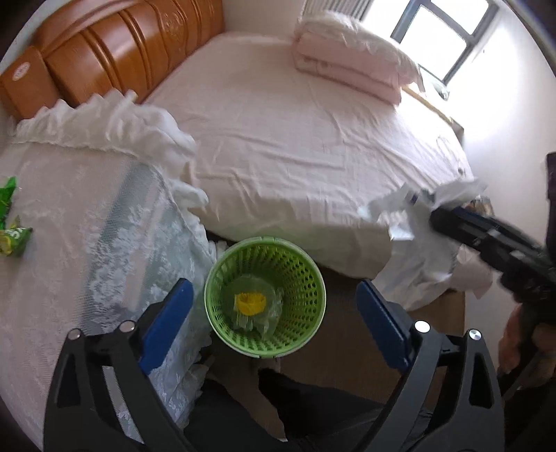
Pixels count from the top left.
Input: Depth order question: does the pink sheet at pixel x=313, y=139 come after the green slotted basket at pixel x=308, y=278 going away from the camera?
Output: yes
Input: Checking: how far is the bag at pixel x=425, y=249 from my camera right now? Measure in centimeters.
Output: 13
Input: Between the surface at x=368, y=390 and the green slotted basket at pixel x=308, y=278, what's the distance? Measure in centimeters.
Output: 94
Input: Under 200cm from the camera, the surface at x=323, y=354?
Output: yes
